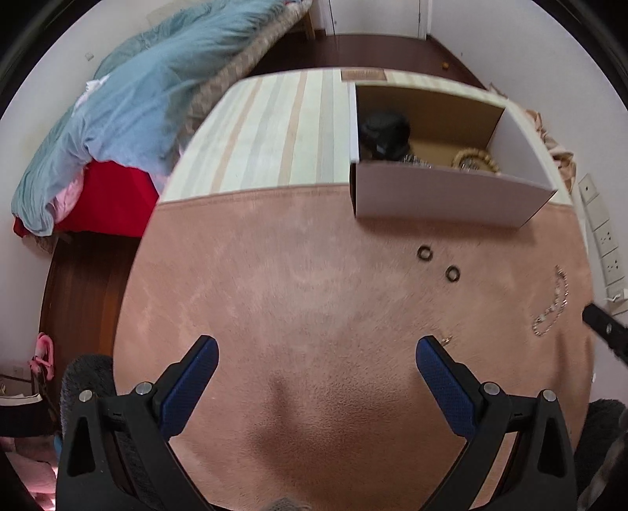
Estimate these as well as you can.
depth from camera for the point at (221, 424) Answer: 16.0 centimeters
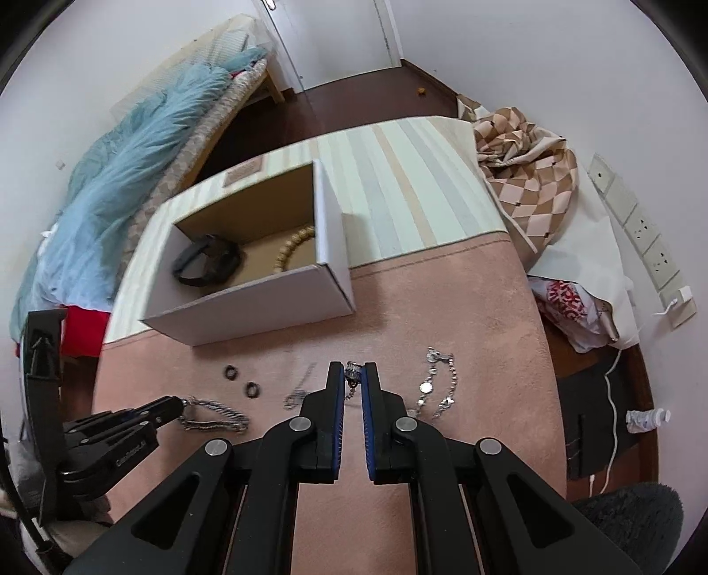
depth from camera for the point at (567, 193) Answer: 43.0 centimeters
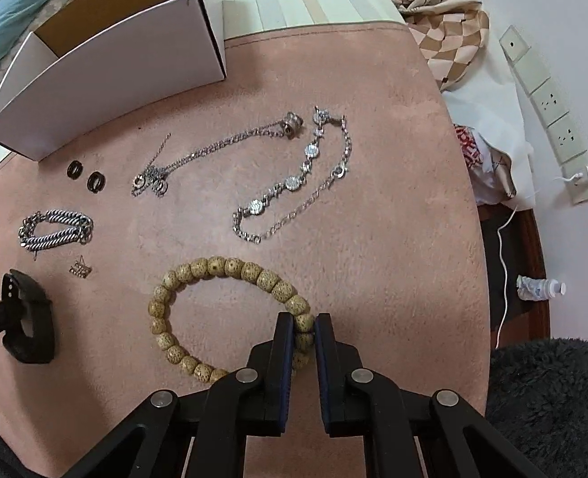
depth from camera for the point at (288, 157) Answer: 14.3 centimeters
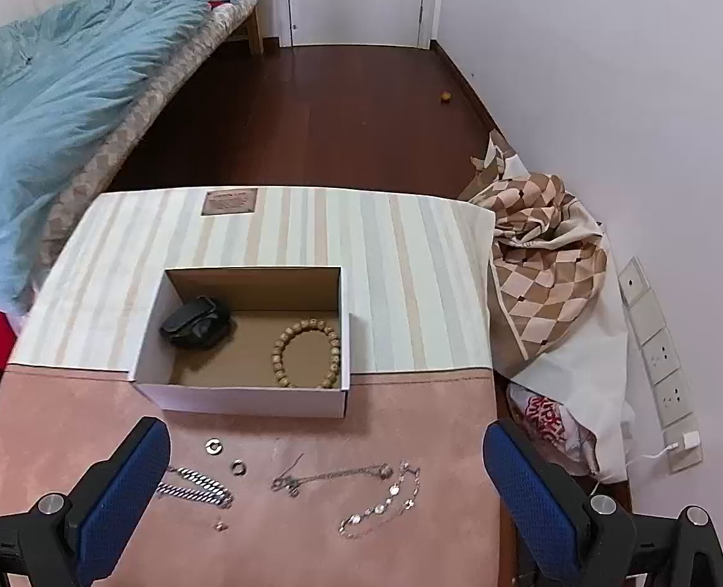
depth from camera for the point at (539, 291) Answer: 75.2 centimeters
